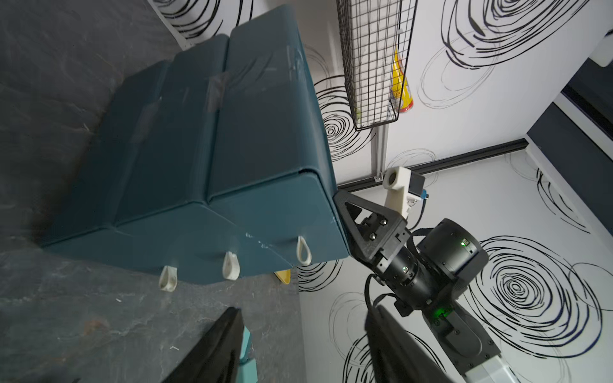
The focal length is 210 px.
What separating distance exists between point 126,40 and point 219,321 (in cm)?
37.8

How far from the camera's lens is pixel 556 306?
0.601 metres

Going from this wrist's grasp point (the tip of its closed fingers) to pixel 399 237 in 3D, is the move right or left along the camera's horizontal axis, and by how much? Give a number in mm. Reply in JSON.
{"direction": "right", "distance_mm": 114}

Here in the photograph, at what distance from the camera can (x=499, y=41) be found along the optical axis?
0.506 m

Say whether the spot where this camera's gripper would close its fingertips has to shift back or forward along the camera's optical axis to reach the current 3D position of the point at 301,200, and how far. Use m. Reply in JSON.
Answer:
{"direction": "forward", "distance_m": 0.046}

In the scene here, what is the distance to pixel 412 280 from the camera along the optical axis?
0.947 feet

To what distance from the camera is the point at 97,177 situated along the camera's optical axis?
0.179m

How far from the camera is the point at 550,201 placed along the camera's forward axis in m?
0.713

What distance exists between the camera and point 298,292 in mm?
817

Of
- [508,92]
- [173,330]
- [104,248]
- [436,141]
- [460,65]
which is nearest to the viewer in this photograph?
[104,248]

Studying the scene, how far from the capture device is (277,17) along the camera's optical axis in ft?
0.673

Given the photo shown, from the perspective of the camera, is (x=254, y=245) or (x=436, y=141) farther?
(x=436, y=141)

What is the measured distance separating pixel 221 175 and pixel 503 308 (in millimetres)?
877

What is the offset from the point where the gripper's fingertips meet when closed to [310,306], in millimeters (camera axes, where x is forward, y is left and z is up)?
(689, -24, -335)

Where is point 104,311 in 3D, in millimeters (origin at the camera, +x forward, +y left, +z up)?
(197, 184, -102)

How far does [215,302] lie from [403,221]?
303 mm

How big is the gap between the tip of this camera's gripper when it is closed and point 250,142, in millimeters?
101

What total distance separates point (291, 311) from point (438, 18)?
77.8 cm

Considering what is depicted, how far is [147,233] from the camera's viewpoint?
15.9cm

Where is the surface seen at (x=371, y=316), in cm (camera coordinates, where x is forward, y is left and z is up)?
(8.9, -2.8, -4.8)

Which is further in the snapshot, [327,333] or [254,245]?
[327,333]

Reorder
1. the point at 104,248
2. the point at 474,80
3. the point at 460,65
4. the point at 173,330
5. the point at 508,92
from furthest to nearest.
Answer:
the point at 508,92
the point at 474,80
the point at 460,65
the point at 173,330
the point at 104,248

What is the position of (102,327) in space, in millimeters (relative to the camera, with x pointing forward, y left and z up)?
(193, 182, -112)

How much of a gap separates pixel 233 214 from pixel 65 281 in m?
0.161

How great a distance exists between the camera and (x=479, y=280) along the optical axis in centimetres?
67.7

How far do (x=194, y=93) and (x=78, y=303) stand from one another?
0.193 m

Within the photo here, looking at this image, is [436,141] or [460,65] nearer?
[460,65]
